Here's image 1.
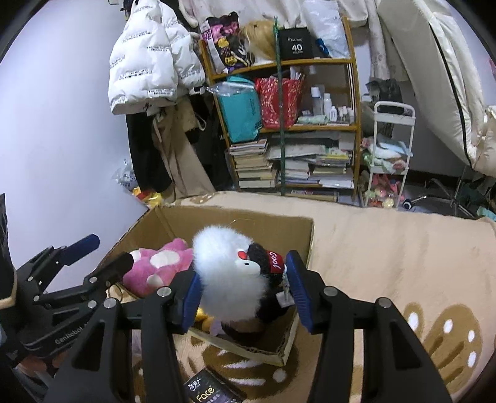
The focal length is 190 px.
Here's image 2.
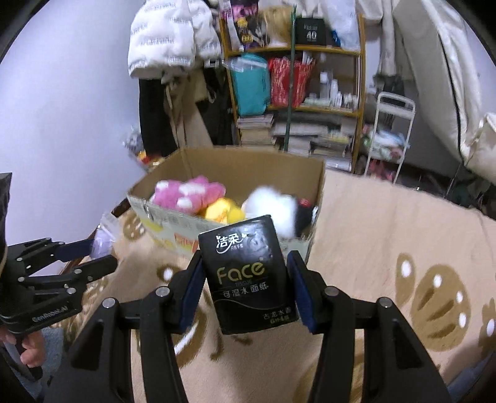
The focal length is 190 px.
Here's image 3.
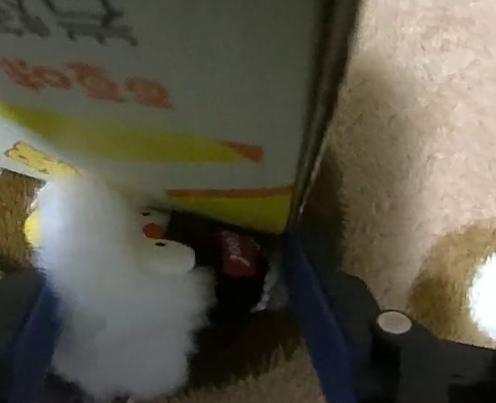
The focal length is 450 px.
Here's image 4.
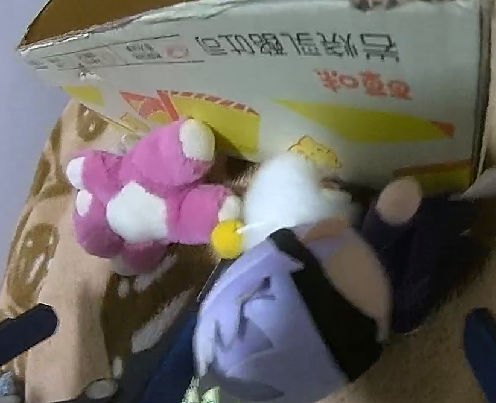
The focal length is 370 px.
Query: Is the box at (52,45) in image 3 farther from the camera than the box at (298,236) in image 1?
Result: No
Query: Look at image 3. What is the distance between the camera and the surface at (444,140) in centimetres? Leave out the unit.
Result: 13.7
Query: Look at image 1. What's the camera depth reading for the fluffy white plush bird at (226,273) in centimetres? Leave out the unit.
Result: 10.3
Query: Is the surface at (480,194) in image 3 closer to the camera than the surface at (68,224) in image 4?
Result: Yes
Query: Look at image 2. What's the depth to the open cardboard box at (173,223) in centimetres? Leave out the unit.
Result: 21.0
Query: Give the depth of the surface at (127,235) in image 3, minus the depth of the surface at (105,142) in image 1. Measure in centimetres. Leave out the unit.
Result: -74.7
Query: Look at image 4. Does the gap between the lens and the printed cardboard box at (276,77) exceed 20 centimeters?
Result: No
